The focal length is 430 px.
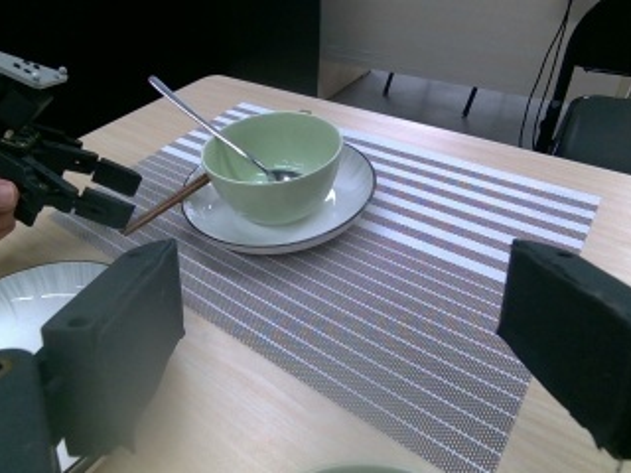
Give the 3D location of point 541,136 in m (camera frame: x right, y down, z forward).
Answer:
(0.461, -0.204, 0.885)

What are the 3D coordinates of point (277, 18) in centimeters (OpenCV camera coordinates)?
(-13.1, -74.0, 144.2)

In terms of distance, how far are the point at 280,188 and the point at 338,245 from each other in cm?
7.8

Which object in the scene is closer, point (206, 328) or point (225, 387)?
point (225, 387)

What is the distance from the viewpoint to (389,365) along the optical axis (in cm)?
28.4

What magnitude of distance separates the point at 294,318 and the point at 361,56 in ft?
5.416

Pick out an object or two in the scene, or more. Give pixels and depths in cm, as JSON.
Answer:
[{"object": "bowl", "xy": [275, 162], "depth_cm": 42.4}, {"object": "placemat", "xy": [438, 259], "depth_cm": 35.2}, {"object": "chopsticks", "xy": [166, 207], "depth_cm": 39.1}]

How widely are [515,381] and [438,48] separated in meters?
1.524

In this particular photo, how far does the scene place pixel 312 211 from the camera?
38.0 centimetres

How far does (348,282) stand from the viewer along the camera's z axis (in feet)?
1.114

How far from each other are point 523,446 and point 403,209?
21.8 centimetres

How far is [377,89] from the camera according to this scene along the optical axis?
2140mm

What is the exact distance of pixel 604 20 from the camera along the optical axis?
26.04 inches

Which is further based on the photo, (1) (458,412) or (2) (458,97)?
(2) (458,97)

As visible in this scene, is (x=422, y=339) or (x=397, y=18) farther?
(x=397, y=18)

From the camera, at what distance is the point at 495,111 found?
6.167ft

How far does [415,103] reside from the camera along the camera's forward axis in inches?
78.43

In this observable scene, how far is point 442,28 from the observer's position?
149.7cm
